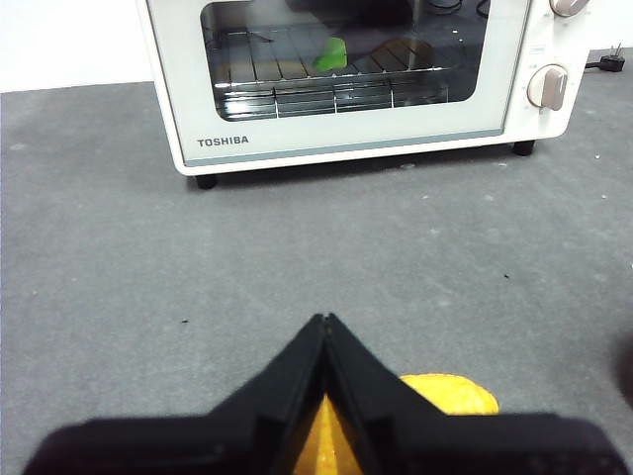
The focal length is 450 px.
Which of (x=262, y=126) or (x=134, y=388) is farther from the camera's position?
(x=262, y=126)

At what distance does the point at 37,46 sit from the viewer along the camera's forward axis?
0.651 meters

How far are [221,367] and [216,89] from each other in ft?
0.701

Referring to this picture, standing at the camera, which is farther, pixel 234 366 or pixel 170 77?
pixel 170 77

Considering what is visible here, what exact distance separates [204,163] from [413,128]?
7.42 inches

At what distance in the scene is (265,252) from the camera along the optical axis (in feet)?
1.134

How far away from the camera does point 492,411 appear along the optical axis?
163 mm

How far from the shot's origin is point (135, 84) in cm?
68.8

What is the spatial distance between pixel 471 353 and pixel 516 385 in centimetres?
2.9

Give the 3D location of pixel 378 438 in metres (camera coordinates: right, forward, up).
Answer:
(0.007, 0.062, -0.028)

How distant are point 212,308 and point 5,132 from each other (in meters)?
0.439

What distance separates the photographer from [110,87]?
2.234 feet

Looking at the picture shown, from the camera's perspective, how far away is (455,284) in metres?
0.311

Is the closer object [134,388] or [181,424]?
[181,424]

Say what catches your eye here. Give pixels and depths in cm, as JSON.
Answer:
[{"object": "table", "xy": [446, 248], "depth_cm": 34.3}, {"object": "oven", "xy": [345, 139], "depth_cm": 40.0}]

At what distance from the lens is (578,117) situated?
54.4cm

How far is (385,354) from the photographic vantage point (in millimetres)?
265

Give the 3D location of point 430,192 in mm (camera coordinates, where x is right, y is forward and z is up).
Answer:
(97, 410, 42)
